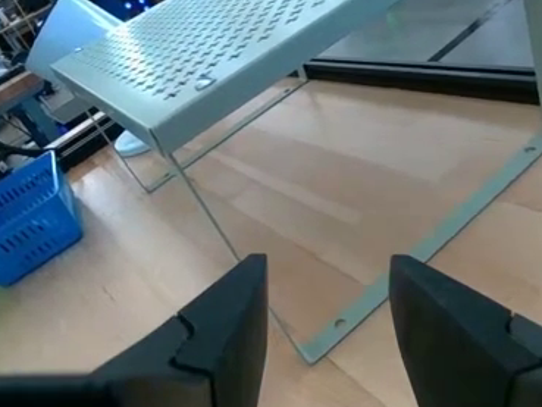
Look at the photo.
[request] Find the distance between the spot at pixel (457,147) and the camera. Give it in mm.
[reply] 345 millimetres.
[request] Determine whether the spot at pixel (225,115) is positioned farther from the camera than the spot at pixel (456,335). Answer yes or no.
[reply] Yes.
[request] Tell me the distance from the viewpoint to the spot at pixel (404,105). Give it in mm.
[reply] 427 millimetres.
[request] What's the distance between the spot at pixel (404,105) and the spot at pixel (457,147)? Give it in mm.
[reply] 96 millimetres.
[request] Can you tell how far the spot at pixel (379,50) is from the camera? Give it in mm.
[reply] 2572 millimetres.
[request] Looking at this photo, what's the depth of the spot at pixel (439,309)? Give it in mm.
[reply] 78 millimetres.
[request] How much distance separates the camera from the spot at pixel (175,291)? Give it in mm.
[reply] 356 millimetres.
